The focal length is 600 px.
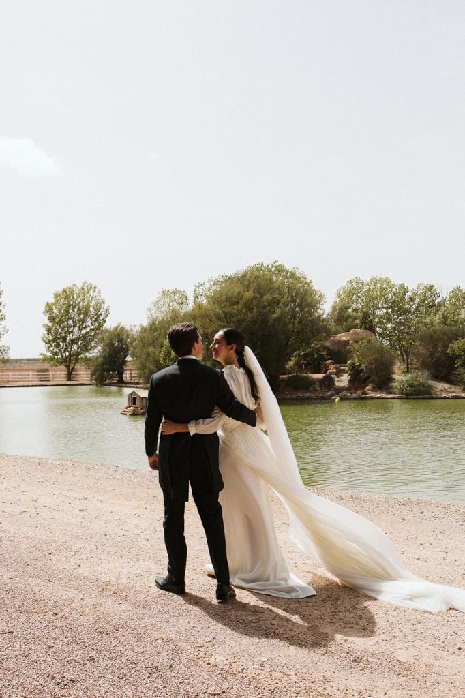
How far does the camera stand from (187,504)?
9000 millimetres

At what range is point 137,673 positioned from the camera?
129 inches

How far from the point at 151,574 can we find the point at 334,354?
47780 millimetres

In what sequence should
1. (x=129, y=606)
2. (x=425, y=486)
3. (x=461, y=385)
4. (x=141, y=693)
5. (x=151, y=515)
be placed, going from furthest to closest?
1. (x=461, y=385)
2. (x=425, y=486)
3. (x=151, y=515)
4. (x=129, y=606)
5. (x=141, y=693)

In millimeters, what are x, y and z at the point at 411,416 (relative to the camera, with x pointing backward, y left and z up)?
(-27594, -8165, -3064)

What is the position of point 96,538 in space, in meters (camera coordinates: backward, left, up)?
(-6.20, 1.39, -1.95)

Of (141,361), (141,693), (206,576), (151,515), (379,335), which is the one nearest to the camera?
(141,693)

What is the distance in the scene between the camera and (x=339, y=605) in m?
4.43

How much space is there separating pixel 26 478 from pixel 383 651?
8.16 m

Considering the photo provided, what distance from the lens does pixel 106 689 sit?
314 centimetres

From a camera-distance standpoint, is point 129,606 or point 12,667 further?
point 129,606

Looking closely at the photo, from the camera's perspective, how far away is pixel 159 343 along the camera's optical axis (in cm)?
4797

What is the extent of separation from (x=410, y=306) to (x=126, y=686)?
60096mm

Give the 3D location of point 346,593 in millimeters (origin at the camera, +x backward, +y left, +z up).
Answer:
(-4699, -887, -1899)

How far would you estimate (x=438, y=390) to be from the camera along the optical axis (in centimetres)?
4041

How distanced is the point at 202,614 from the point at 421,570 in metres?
2.52

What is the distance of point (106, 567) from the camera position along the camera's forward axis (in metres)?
5.18

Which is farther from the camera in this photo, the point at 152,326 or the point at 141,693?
the point at 152,326

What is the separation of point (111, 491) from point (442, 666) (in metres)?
6.82

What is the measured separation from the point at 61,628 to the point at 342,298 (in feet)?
255

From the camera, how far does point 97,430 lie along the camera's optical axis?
76.7 feet

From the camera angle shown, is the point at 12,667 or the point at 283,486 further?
the point at 283,486

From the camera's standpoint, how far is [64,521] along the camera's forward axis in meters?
7.04
